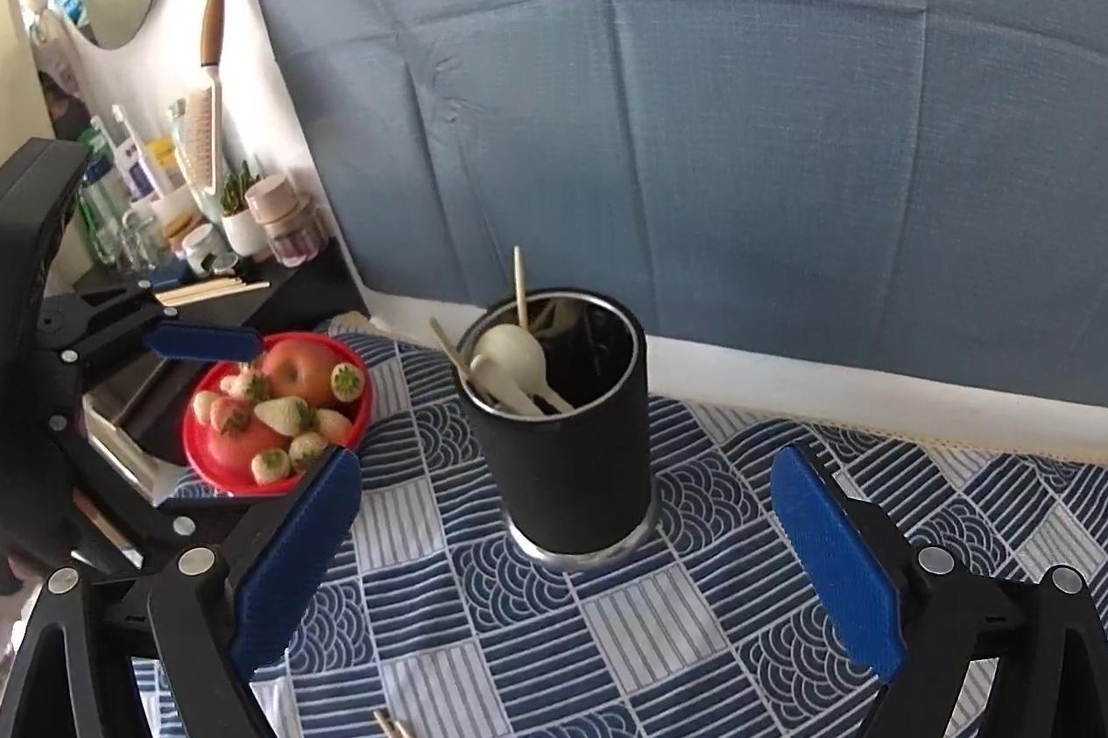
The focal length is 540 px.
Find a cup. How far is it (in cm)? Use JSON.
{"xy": [575, 419], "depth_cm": 25.1}
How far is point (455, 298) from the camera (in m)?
0.59
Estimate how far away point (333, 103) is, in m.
0.48
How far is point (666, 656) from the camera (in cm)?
28.0
